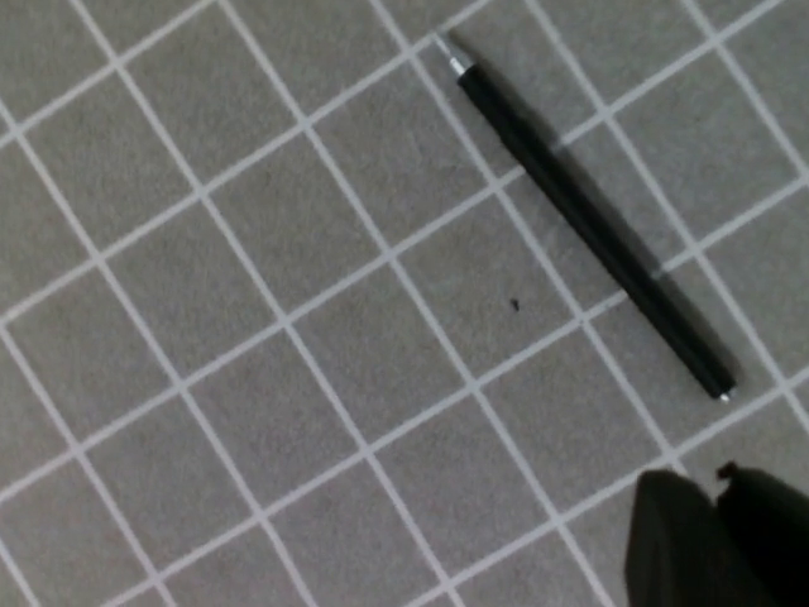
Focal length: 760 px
<question>How long does the pen measure from end to end?</question>
<answer>15.1 centimetres</answer>
<question>Find the distance between the pen and the camera.</question>
<answer>25.1 centimetres</answer>
